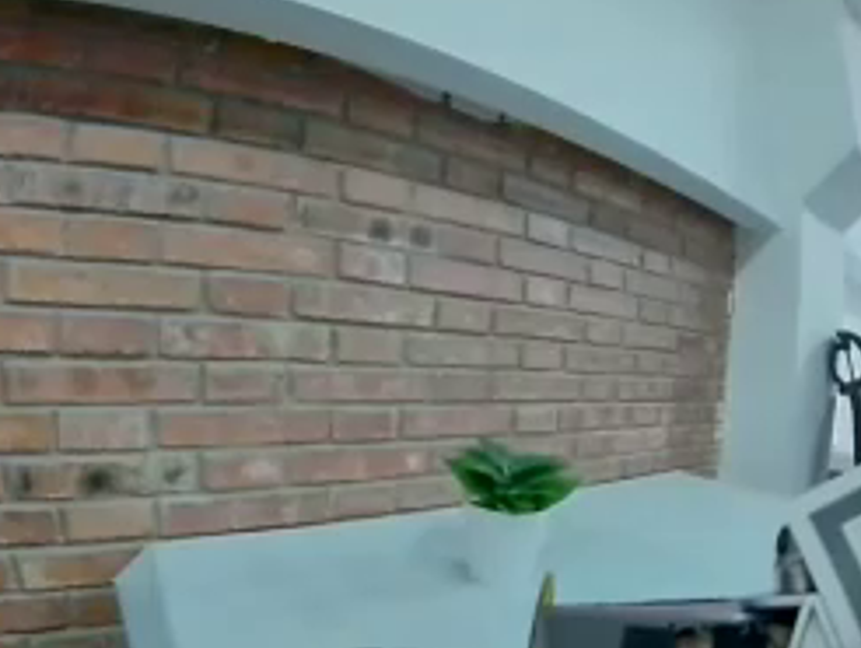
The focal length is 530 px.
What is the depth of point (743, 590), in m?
0.579
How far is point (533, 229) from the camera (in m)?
0.921
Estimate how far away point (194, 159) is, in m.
0.615
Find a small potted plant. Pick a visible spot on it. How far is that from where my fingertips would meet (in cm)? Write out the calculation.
Where the fingertips would meet: at (434, 636), depth ≈ 11.0 cm
Small potted plant: at (509, 485), depth ≈ 57.6 cm
Ahead = object depth - fingertip depth = 57.6 - 11.0 = 46.6 cm
Right of the fingertips ≈ 11.6 cm
Down from the fingertips ≈ 4.9 cm
Total distance = √(ahead² + right² + down²) = √(46.6² + 11.6² + 4.9²) = 48.3 cm
